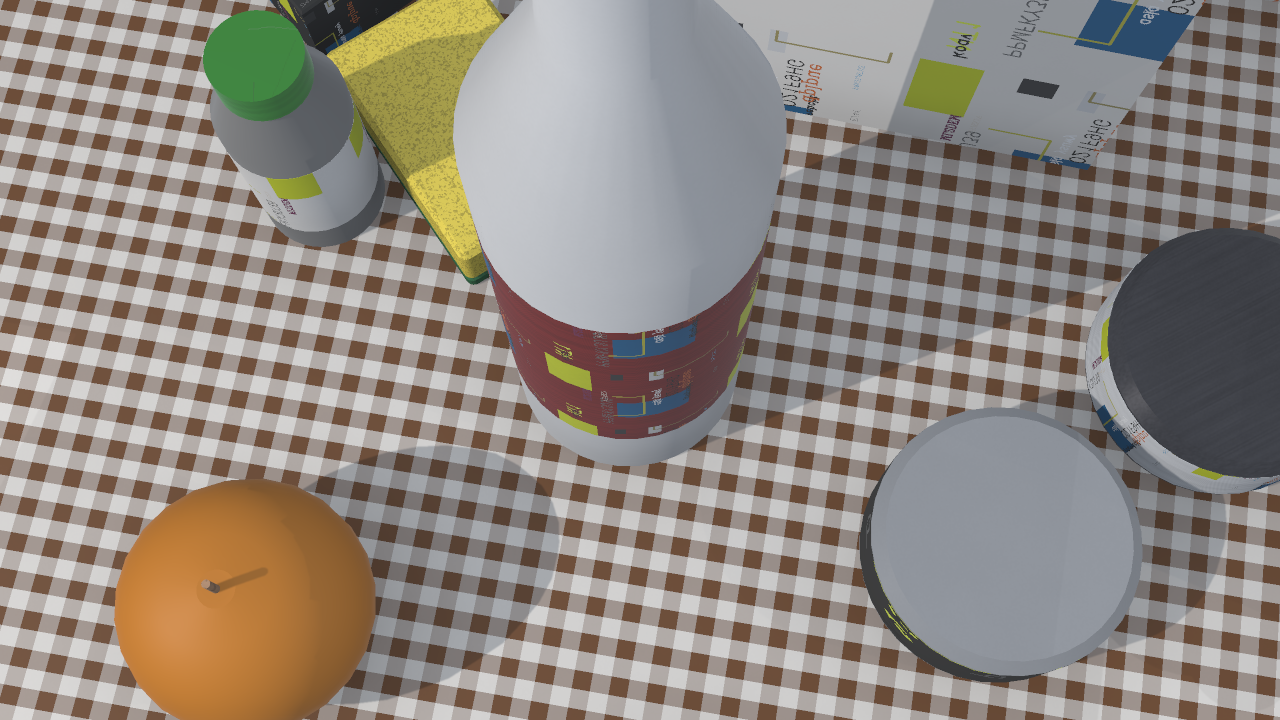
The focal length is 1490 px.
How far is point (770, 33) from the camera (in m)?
0.493
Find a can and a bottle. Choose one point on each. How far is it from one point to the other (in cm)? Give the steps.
Can: at (1000, 545), depth: about 46.3 cm
Bottle: at (292, 129), depth: about 45.4 cm
Offset in the image plane: about 25.2 cm
Depth offset = 46.3 - 45.4 = 0.9 cm
Total distance = sqrt(offset in the image plane^2 + depth offset^2) = sqrt(25.2^2 + 0.9^2) = 25.2 cm
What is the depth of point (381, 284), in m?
0.526
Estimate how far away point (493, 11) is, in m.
0.525
